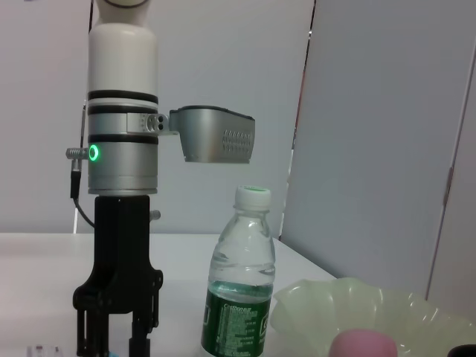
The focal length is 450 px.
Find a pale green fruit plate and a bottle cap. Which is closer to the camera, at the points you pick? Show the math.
Pale green fruit plate: pixel (313, 312), depth ≈ 51.6 cm
Bottle cap: pixel (250, 197), depth ≈ 39.2 cm
Compare the depths: 39.2 < 51.6
Closer: bottle cap
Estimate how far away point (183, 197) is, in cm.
86.3
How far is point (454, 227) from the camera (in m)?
0.550
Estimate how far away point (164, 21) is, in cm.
78.6
